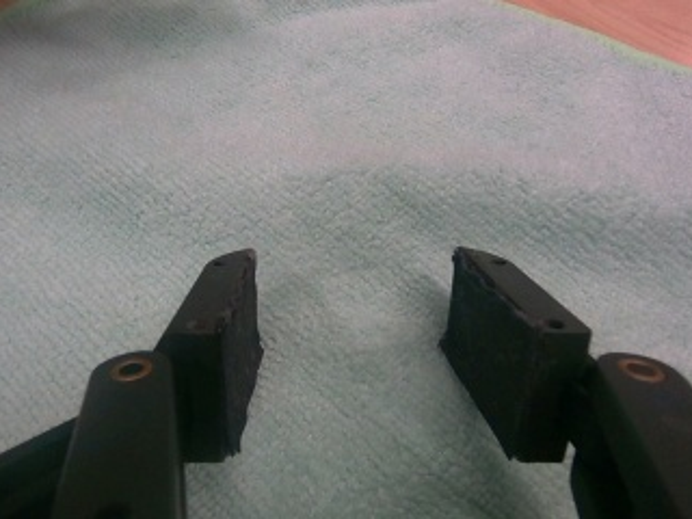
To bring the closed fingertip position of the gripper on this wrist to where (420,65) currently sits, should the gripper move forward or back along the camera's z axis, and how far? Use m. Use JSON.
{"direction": "forward", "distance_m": 0.043}

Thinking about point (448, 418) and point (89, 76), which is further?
point (89, 76)

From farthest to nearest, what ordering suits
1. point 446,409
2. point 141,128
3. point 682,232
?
point 141,128 > point 682,232 > point 446,409

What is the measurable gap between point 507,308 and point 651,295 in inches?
1.81

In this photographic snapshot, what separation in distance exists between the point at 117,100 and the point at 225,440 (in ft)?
0.380

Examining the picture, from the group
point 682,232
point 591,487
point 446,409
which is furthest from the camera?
point 682,232

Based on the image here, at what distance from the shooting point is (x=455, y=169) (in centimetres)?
11.8

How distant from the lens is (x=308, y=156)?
0.400 feet

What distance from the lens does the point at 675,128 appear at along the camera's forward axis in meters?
0.134

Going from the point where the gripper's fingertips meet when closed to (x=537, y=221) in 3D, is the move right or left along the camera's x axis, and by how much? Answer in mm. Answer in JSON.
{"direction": "right", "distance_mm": 42}

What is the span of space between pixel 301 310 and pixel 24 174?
0.084 m

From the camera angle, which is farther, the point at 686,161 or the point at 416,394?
the point at 686,161

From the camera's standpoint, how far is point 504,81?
0.151 metres

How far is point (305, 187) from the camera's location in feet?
0.371

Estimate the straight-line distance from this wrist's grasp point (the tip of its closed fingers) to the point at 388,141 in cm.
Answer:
4.3

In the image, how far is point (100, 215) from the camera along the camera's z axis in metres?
0.107

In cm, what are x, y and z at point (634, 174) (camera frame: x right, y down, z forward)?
(7.1, -2.1, 12.1)

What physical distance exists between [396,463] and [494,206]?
0.062 metres

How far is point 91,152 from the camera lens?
121mm

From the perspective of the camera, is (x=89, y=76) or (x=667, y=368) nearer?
(x=667, y=368)

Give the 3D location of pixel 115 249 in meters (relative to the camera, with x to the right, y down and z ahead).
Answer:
(-0.051, -0.002, 0.101)

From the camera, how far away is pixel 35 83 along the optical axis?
0.485ft

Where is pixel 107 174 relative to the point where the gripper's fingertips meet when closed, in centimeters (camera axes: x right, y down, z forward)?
(-6.2, -2.8, 0.2)

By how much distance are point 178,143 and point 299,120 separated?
0.035 metres

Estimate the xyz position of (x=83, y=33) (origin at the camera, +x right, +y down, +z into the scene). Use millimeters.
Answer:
(-95, -81, 162)

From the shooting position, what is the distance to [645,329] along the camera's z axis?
9.8cm

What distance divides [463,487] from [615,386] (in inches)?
1.23
